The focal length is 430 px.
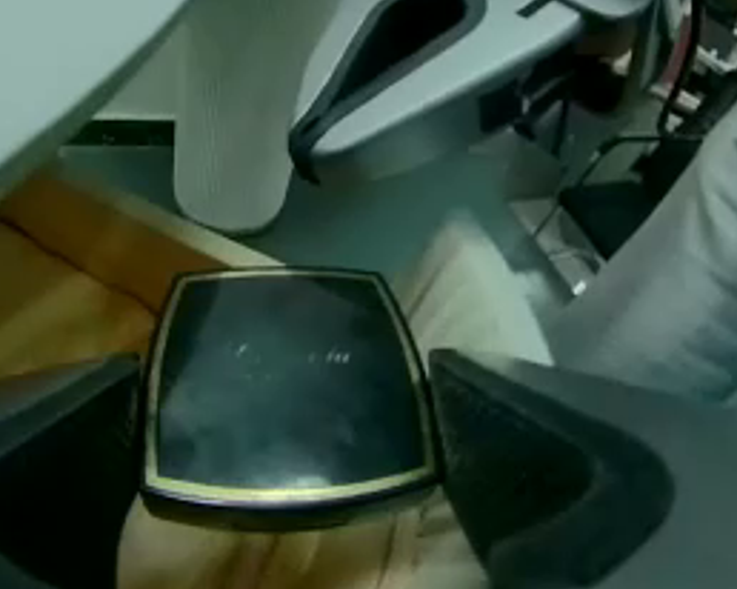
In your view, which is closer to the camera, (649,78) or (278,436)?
(278,436)

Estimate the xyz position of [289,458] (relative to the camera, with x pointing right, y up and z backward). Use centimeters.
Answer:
(-1.6, -3.8, -10.0)

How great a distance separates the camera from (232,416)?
0.330 feet

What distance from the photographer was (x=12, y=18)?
8.3cm

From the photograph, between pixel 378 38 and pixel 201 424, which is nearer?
pixel 201 424

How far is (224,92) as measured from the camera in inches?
26.98

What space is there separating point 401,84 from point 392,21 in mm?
50

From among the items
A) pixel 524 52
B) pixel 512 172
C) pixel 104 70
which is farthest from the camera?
pixel 512 172

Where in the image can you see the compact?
[287, 378]

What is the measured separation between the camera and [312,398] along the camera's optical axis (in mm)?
108

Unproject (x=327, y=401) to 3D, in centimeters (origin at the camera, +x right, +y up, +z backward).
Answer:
(-0.9, -2.6, -10.8)

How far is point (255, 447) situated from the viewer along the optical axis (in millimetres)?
99

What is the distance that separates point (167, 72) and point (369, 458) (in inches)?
47.21

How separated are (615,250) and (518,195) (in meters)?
0.720

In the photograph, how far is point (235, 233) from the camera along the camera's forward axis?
0.971 m

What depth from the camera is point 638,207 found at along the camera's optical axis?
126.6 centimetres

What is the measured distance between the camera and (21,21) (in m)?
0.084

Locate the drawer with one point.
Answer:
[21, 293]

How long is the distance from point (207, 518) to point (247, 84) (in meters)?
0.732
